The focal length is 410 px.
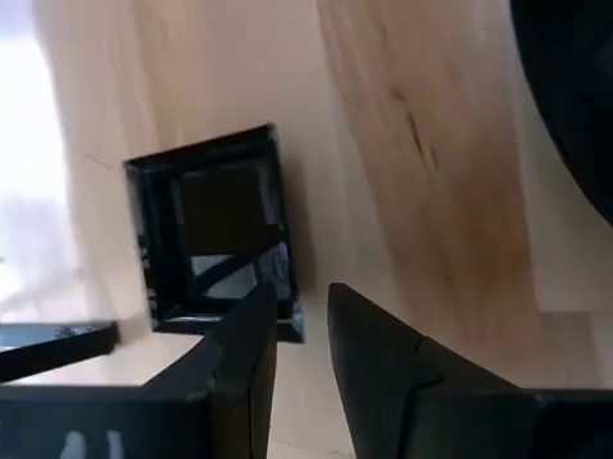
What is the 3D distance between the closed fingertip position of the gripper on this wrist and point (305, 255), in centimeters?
2.6

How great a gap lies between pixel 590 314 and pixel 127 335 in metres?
0.166

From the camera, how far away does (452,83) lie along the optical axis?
10.8 centimetres

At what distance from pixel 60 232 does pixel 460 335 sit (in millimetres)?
178

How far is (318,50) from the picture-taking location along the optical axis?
12.2cm

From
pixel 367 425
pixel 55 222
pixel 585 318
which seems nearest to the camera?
pixel 367 425

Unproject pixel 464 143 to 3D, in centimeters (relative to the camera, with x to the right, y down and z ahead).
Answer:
(4.0, -2.2, 10.9)

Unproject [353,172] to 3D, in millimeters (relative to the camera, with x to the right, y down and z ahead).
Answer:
(13, -17, 123)

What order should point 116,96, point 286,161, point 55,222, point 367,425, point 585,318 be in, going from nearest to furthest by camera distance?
point 367,425, point 585,318, point 286,161, point 116,96, point 55,222

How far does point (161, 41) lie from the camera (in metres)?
0.148

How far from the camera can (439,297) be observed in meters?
0.117

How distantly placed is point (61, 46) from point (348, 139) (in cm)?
14.0

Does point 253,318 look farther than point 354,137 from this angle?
No

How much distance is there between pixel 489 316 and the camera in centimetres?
11.2

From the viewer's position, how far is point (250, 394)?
0.057m

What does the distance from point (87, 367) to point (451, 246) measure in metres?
0.176

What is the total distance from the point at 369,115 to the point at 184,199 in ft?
0.223

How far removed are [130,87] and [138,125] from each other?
15 mm

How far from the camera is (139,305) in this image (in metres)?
0.170

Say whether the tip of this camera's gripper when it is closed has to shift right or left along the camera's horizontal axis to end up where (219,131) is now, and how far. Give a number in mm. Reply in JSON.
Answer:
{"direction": "left", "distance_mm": 31}

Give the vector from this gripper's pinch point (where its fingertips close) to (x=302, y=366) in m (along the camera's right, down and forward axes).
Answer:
(-0.002, 0.026, 0.029)

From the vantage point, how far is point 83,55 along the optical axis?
16.6 cm

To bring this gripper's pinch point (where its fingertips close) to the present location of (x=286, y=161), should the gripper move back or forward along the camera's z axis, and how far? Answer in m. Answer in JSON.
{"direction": "forward", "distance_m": 0.022}

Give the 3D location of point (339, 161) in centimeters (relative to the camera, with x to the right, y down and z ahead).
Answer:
(0.9, -2.0, 12.4)

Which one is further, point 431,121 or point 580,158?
point 431,121

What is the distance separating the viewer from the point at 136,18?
15.1 cm

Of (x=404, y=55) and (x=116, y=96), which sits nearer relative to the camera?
(x=404, y=55)
